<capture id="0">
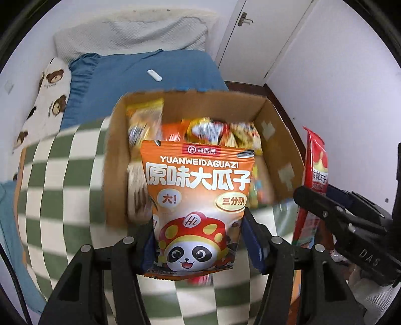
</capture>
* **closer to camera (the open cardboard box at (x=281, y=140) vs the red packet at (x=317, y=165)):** the red packet
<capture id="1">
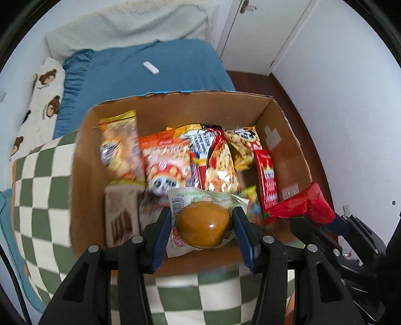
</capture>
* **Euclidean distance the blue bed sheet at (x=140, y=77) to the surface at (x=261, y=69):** 66.3 inches
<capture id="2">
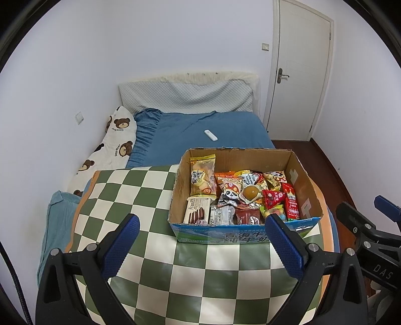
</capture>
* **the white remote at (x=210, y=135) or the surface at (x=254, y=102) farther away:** the surface at (x=254, y=102)
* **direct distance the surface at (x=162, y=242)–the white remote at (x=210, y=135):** 41.0 inches
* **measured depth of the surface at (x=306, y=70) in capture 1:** 46.4 inches
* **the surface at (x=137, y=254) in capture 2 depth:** 13.0 inches
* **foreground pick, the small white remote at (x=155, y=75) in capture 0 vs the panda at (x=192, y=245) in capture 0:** the panda
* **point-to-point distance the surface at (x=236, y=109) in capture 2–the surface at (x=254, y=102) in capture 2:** 9.1 inches
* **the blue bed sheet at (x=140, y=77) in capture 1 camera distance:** 30.8 inches
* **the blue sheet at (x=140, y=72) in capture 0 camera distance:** 35.2 inches
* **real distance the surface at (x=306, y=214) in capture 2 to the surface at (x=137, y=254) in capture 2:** 17.6 inches
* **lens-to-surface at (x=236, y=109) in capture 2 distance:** 60.9 inches
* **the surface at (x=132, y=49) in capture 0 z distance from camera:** 37.4 inches
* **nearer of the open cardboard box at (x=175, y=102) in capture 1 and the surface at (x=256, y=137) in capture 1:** the open cardboard box at (x=175, y=102) in capture 1
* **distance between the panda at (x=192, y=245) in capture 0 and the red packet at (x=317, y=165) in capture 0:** 4.9 inches
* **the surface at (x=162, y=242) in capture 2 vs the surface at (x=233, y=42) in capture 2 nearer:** the surface at (x=162, y=242) in capture 2
